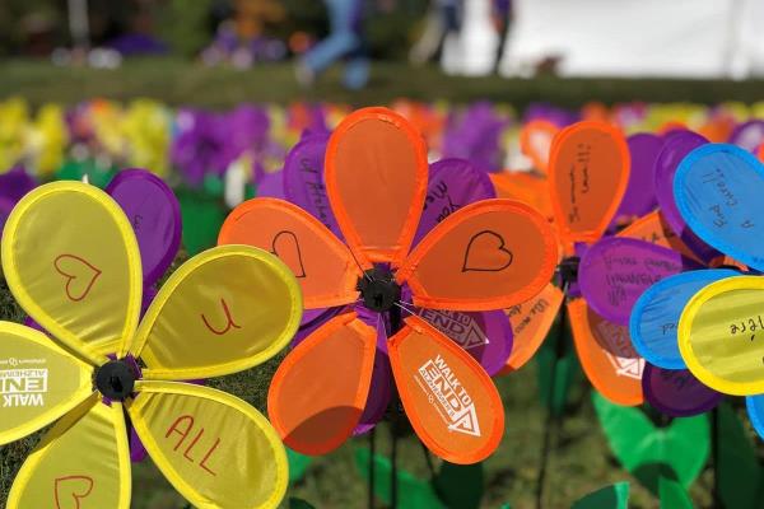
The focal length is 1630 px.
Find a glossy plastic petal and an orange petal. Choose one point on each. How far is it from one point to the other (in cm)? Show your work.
Glossy plastic petal: pixel (219, 314), depth ≈ 125.8 cm
Orange petal: pixel (377, 183), depth ≈ 136.1 cm
Gap across the image ≈ 16.1 cm
Depth gap = 136.1 − 125.8 = 10.3 cm
Distance = √(gap across the image² + depth gap²) = √(16.1² + 10.3²) = 19.1 cm
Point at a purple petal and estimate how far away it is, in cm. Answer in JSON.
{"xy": [666, 187], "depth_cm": 145.1}
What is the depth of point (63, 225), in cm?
124.6
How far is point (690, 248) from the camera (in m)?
1.45
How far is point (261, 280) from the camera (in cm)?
124.1
